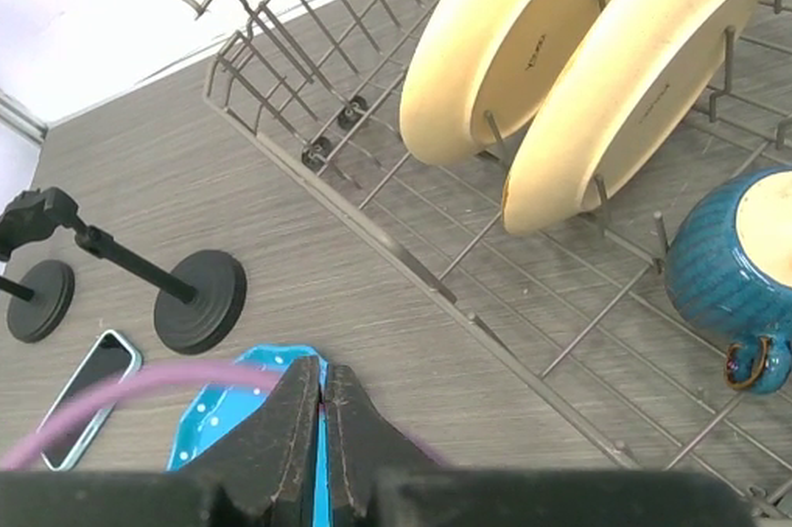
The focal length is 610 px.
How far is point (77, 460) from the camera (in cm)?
63.1
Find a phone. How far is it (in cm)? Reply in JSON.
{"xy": [112, 356], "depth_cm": 65.5}
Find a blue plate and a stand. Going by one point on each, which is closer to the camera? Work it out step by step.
Blue plate: pixel (220, 409), depth ≈ 54.7 cm
Stand: pixel (201, 297), depth ≈ 60.4 cm
Compare the depths: 54.7 < 60.4
Closer to the camera: blue plate
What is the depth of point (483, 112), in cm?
37.8
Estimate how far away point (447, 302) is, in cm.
30.9
